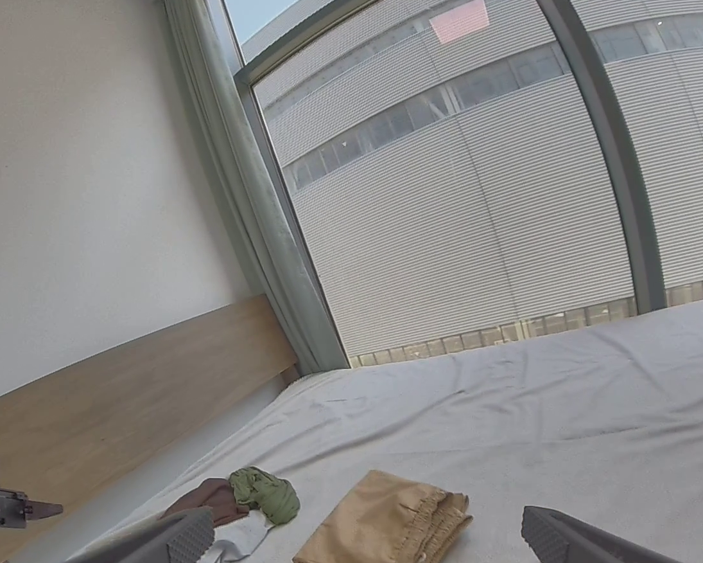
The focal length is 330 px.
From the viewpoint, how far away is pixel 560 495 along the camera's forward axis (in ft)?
1.300

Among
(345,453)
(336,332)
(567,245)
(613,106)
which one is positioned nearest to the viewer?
(345,453)

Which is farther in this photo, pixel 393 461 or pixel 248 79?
pixel 248 79

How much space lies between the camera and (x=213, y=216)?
165.4cm

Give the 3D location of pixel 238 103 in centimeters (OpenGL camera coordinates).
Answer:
(-56.0, 90.2, -156.6)

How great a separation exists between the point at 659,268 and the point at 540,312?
19.39 inches

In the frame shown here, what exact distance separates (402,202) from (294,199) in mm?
580

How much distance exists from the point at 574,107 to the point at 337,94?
103.1cm

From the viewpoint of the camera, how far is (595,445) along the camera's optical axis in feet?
1.542

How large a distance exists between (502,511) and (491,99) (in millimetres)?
1413

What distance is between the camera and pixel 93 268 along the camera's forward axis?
1067 millimetres

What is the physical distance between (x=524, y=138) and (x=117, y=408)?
5.800 ft

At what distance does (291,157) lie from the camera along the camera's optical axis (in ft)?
5.566

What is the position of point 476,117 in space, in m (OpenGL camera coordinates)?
(0.497, 0.681, -1.270)

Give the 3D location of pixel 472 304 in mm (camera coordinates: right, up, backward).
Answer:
(518, -90, -1369)

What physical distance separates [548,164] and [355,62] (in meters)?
0.975

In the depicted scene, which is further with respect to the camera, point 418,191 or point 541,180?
point 418,191

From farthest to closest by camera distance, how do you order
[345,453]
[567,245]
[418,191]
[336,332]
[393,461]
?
[336,332] → [418,191] → [567,245] → [345,453] → [393,461]

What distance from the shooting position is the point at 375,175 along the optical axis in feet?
4.931

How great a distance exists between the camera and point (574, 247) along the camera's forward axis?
115.7cm

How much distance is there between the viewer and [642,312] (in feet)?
3.240

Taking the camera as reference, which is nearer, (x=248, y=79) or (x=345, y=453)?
(x=345, y=453)

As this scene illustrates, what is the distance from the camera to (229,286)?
5.262ft
